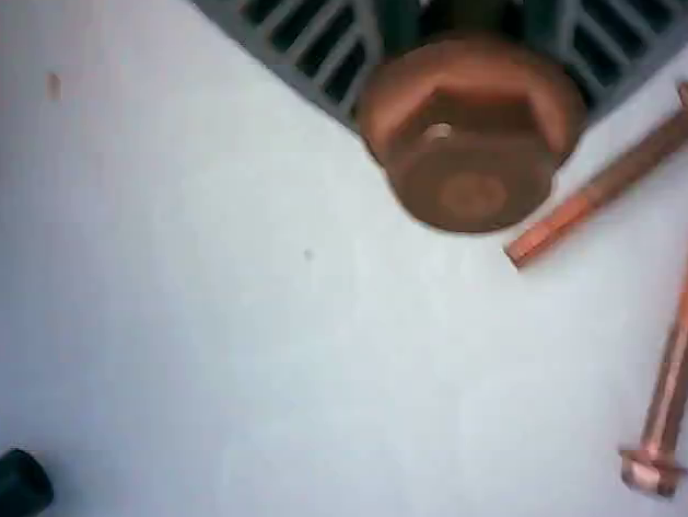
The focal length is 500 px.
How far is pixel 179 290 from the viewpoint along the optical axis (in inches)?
11.21

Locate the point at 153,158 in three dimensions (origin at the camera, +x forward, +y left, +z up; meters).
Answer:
(0.282, 0.109, 0.057)

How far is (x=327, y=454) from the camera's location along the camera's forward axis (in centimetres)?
28.5

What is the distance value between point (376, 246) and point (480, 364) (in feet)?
0.29

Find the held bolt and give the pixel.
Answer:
(470,142)

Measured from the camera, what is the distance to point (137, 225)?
0.28m

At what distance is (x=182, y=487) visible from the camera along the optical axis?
11.18 inches

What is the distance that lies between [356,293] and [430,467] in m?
0.11

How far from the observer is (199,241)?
0.28 m

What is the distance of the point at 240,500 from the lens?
0.28 m

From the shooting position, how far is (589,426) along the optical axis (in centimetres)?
28.1

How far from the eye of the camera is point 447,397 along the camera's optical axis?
0.938 ft

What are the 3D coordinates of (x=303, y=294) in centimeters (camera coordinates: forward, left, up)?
(28.7, 2.3, -2.1)

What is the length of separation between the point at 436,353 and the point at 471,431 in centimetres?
4.8
